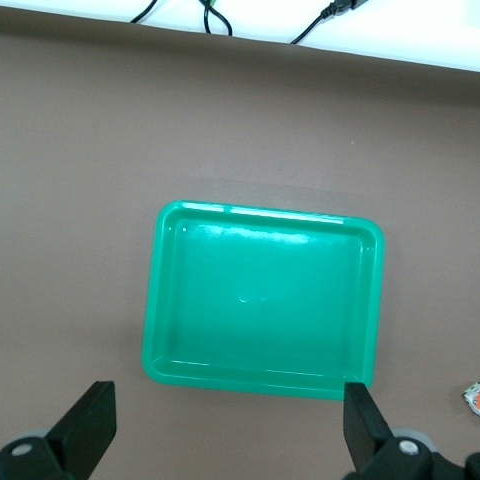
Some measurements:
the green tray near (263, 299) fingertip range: 0.422 m.
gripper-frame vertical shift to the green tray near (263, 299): Down: 0.057 m.
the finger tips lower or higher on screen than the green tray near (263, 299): Lower.
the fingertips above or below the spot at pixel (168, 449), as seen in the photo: Above.
